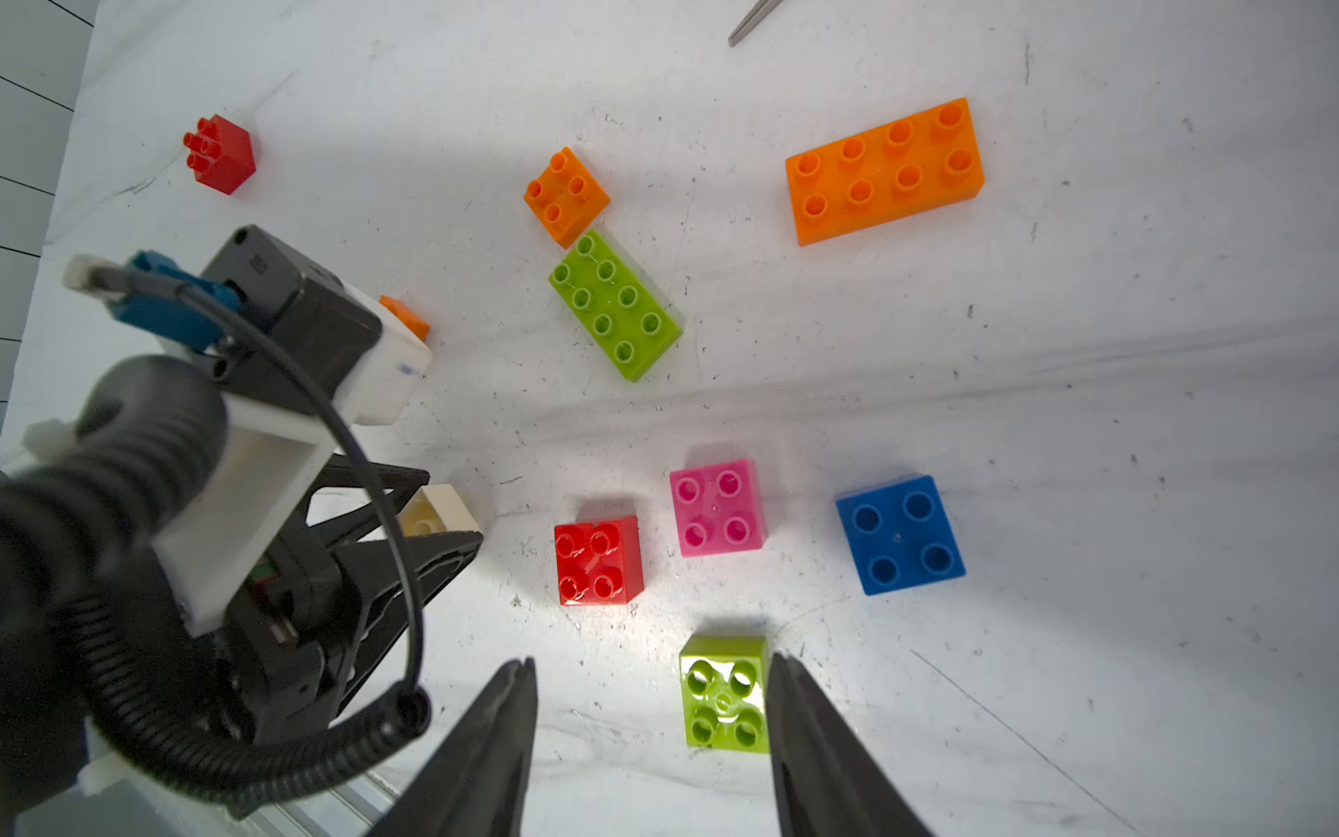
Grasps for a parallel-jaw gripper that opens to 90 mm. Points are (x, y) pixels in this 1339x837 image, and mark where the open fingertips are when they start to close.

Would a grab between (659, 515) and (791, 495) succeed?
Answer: Yes

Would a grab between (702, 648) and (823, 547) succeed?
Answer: No

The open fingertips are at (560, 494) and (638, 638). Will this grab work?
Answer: Yes

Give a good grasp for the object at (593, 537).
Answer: [[552, 561], [662, 554]]

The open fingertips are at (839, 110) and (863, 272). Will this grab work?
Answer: Yes

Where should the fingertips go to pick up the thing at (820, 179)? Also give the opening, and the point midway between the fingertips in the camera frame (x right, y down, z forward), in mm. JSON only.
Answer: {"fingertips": [[863, 114], [890, 252]], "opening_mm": 54, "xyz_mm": [87, -85, 181]}

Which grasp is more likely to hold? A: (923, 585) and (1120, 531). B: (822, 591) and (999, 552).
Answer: B

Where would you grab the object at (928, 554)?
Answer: [[817, 548], [976, 511]]

